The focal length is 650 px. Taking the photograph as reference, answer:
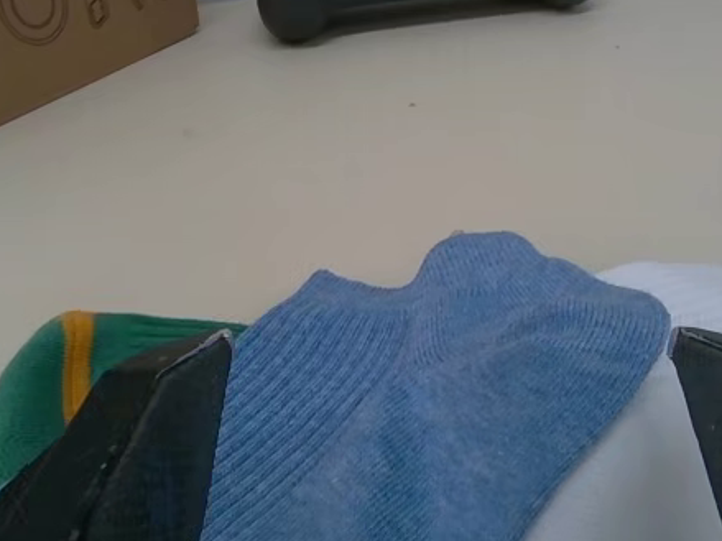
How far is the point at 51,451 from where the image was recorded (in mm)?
66

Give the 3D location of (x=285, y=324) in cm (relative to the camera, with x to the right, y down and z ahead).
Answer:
(-1.9, 1.3, 16.1)

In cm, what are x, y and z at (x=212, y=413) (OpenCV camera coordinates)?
(-2.1, 2.0, 9.2)

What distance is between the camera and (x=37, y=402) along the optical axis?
0.142 m

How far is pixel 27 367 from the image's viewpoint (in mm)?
147

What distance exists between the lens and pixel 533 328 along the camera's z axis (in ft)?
0.430

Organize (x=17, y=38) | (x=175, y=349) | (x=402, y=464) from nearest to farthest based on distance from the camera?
(x=175, y=349)
(x=402, y=464)
(x=17, y=38)

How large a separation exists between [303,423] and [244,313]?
62mm

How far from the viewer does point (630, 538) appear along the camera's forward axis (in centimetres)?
11.2

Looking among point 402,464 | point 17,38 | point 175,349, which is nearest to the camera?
point 175,349

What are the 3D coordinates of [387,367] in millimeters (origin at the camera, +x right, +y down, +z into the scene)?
(6, 22, 148)

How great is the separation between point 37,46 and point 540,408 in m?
0.324

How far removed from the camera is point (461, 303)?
0.155 m

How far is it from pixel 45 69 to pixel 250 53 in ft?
0.382

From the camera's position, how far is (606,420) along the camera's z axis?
0.115m

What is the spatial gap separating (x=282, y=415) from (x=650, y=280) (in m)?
0.100

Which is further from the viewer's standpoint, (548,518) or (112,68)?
(112,68)

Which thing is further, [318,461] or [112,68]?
[112,68]

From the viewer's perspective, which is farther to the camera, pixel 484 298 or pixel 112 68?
pixel 112 68

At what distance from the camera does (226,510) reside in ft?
0.406

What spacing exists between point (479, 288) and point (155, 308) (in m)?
0.101

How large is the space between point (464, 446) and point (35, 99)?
1.034 ft

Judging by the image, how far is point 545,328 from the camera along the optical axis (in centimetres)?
12.9
